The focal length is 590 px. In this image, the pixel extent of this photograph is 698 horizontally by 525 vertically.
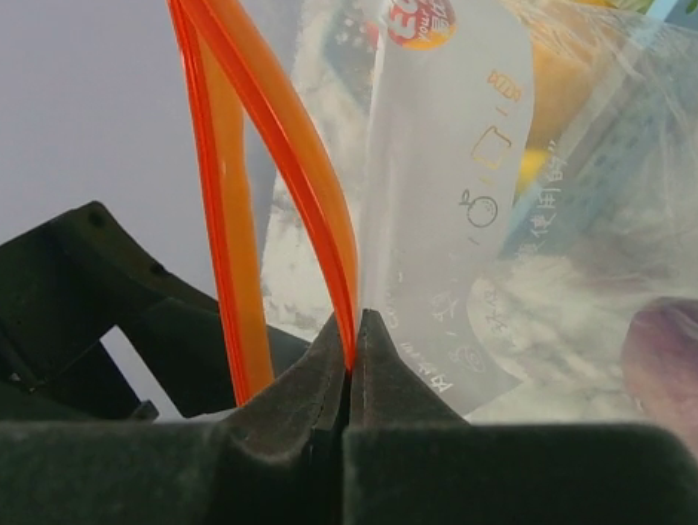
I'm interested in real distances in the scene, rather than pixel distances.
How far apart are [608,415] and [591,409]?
1.1 centimetres

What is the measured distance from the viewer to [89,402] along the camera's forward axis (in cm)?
23.1

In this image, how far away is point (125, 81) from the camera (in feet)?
2.341

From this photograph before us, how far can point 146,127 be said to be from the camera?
737 mm

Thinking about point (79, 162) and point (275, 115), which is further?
point (79, 162)

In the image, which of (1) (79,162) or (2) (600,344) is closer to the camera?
(2) (600,344)

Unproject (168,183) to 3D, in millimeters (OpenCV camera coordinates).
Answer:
(-233, -102, 766)

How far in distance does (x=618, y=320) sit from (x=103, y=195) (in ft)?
2.011

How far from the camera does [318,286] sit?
667 mm

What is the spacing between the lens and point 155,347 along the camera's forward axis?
24.0 centimetres

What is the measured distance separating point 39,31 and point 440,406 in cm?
73.2

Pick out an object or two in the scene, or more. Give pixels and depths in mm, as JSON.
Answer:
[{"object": "red-orange zipper", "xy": [293, 159], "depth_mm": 105}]

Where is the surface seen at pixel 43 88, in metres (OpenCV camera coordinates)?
(-0.347, -0.198, 0.674)

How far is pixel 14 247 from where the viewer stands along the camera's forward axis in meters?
0.219

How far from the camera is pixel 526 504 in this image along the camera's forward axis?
1.21 inches

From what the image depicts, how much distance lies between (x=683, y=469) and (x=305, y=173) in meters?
0.083

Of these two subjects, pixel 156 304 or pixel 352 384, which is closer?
pixel 352 384

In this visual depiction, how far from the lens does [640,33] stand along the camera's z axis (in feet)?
0.812
